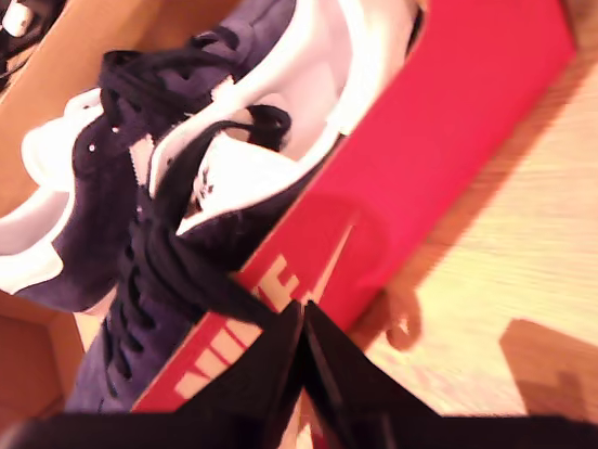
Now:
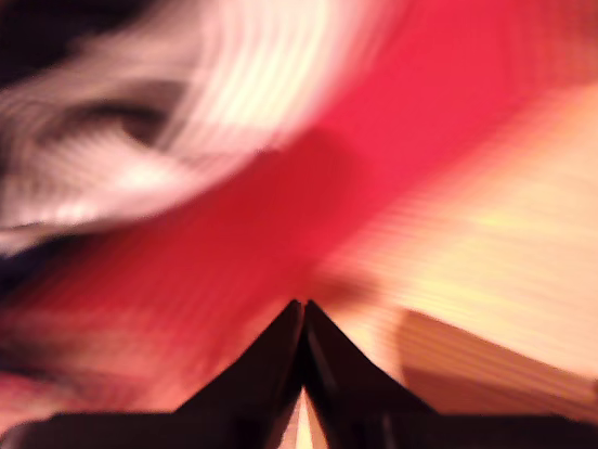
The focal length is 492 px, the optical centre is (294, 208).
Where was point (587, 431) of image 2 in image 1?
on the gripper
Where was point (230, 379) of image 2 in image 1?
on the gripper
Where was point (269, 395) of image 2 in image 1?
on the gripper
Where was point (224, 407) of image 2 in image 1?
on the gripper
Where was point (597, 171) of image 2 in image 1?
out of view
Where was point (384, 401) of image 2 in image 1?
on the gripper
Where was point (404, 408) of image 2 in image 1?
on the gripper
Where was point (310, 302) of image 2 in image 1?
on the gripper
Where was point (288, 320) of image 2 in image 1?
on the gripper
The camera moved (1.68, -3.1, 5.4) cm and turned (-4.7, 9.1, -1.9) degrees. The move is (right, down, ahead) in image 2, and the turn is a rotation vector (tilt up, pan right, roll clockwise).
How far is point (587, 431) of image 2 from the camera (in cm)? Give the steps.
Same point in image 1: it moves with the camera, so can't triangulate
Depth by eye ≈ 5.5 cm
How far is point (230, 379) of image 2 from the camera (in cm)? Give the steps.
Same point in image 1: it moves with the camera, so can't triangulate
Depth by eye ≈ 8.9 cm
